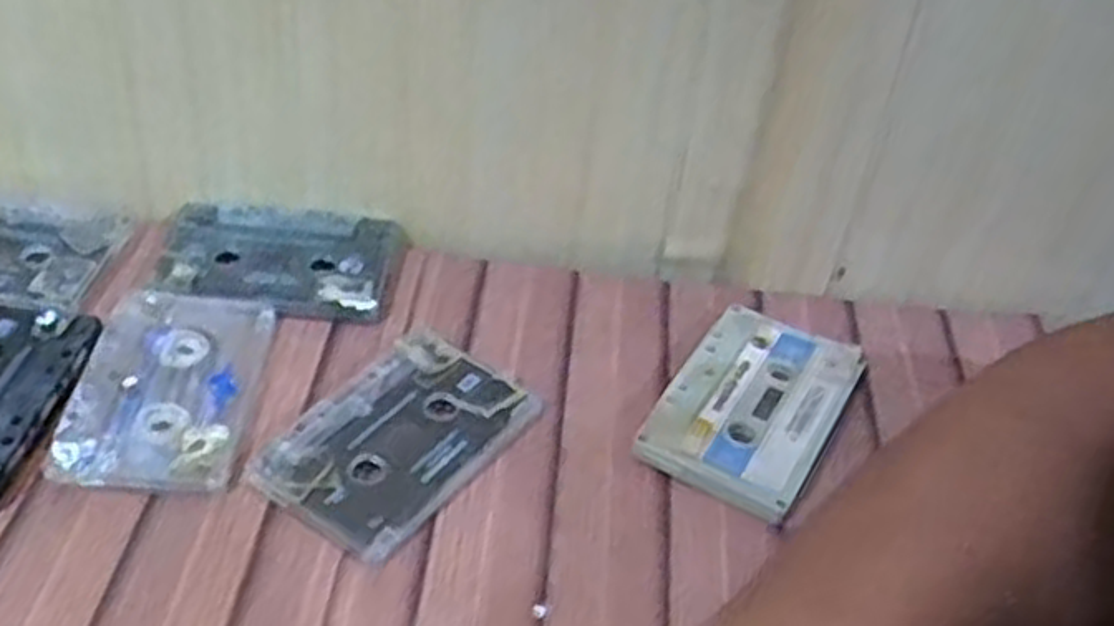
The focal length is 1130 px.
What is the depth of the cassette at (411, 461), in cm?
42.9
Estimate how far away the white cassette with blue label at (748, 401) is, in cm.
45.3
